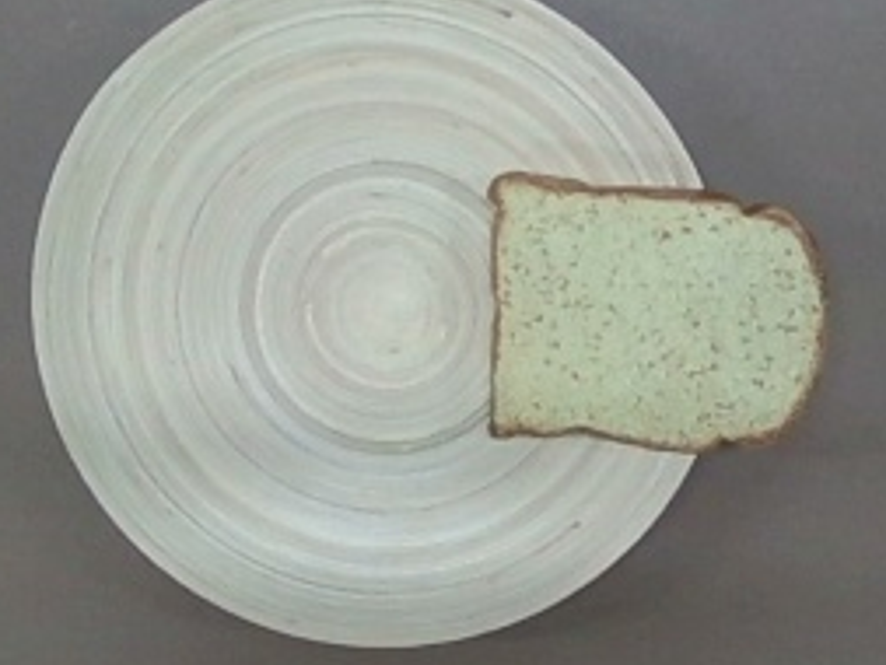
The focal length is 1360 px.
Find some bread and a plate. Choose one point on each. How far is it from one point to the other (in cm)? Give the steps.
Bread: at (660, 306), depth: about 56.5 cm
Plate: at (260, 260), depth: about 60.7 cm
Gap in the image plane: about 17.5 cm
Depth gap = 60.7 - 56.5 = 4.2 cm
Straight-line distance = sqrt(gap in the image plane^2 + depth gap^2) = sqrt(17.5^2 + 4.2^2) = 18.0 cm
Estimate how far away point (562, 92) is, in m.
0.572
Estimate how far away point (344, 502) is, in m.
0.619
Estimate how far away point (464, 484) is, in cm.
61.8
